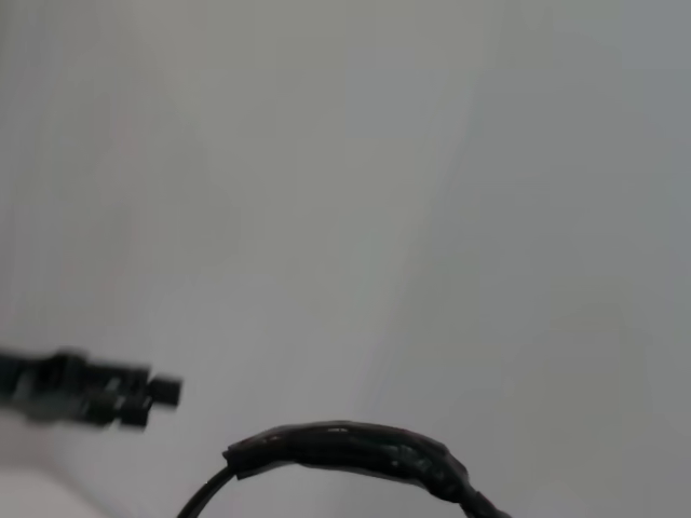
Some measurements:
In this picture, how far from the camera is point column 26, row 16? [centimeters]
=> 86.6 centimeters
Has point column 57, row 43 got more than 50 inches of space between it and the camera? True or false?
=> false
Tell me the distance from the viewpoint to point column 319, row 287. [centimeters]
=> 60.8 centimeters
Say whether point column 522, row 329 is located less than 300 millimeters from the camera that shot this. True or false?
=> false
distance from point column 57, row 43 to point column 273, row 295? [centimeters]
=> 51.2 centimeters
